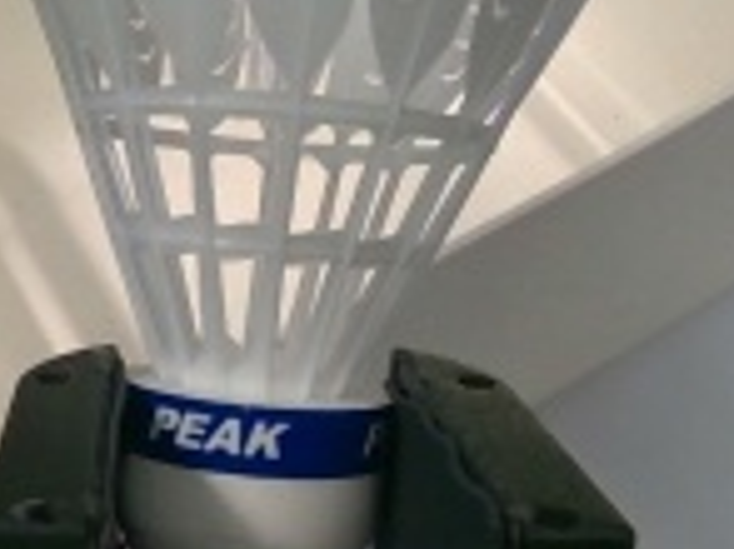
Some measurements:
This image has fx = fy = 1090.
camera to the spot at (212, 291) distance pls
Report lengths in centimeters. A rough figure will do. 8 cm.
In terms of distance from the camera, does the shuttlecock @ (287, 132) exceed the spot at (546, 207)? No.
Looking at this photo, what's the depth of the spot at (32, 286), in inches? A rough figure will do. 14 in.
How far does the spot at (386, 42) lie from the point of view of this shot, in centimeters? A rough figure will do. 7 cm.
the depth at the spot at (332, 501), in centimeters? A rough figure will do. 8 cm.
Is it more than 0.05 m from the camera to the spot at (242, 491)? Yes.
